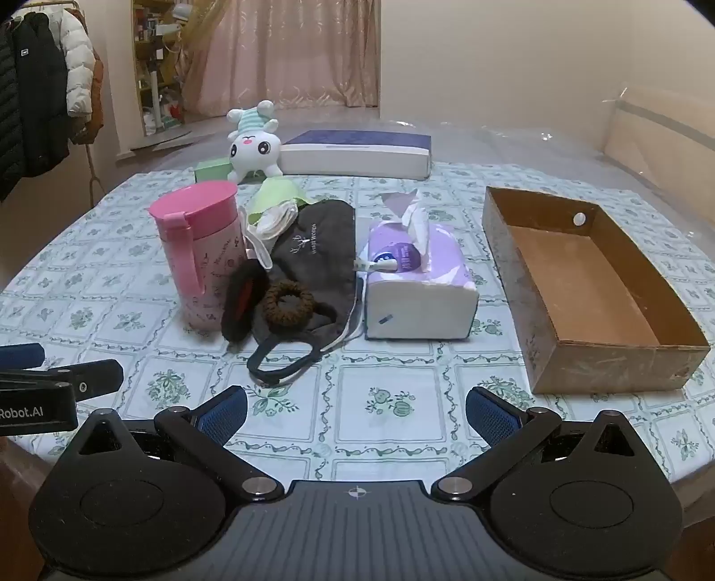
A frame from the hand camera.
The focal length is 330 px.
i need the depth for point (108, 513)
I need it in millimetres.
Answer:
Approximately 39 mm.
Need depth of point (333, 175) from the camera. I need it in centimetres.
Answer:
Approximately 70.2 cm.
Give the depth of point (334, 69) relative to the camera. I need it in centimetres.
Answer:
Approximately 179.7 cm.
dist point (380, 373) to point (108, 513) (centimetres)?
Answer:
Approximately 25.6 cm.
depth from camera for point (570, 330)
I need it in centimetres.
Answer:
Approximately 31.7 cm.
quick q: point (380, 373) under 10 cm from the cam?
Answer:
No.
